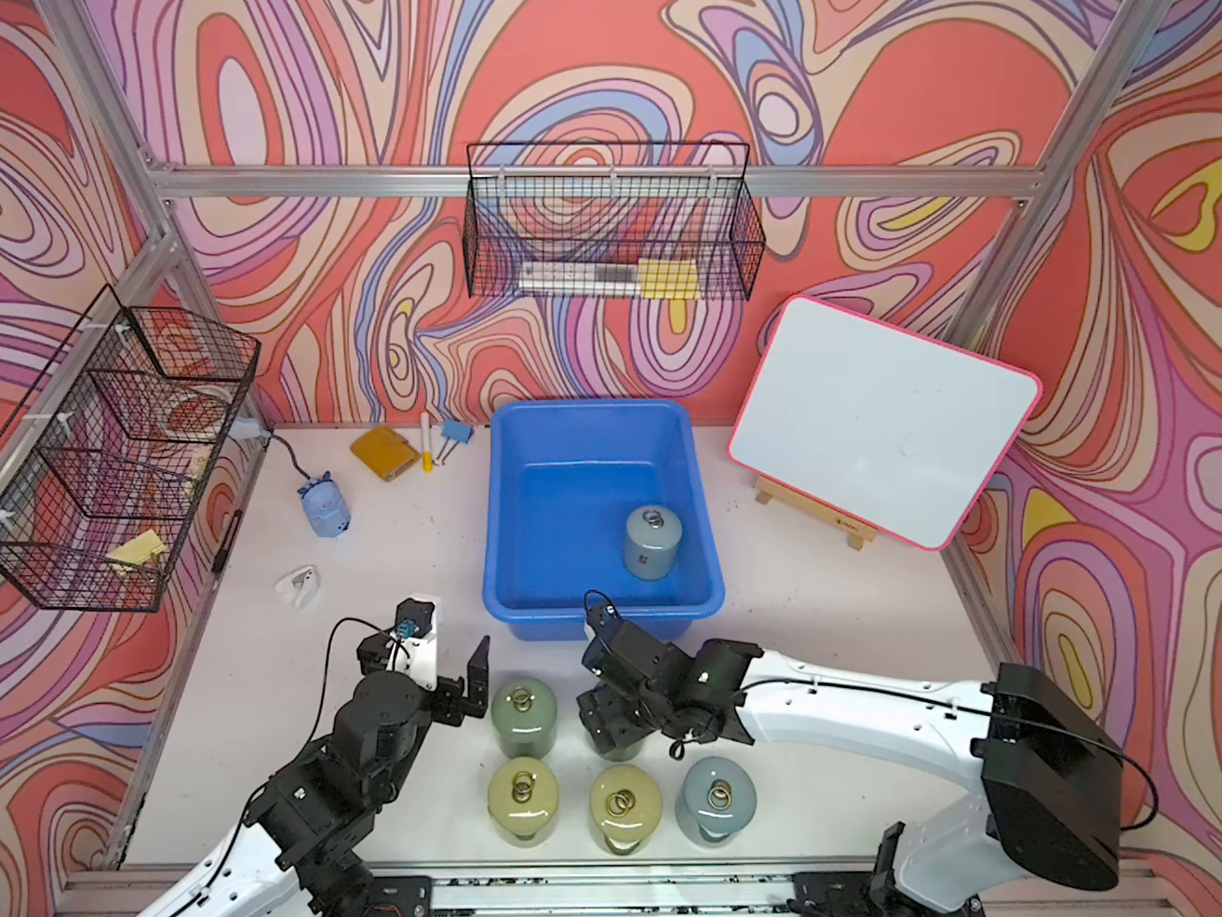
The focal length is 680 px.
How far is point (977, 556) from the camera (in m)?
1.093
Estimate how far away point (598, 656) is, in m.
0.640
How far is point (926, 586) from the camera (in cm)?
101.2
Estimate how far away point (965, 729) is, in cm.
46.2
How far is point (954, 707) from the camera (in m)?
0.467
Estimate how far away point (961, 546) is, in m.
1.119
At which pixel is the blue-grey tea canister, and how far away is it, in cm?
(717, 797), 74.0 cm
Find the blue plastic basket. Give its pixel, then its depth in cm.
(563, 481), 117.6 cm
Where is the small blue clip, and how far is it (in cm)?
(458, 433), 121.2 cm
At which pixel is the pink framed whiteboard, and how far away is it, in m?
(903, 450), 0.974 m
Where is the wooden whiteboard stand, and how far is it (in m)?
(860, 537), 1.026 m
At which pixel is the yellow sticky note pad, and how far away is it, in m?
(382, 449), 1.181 m
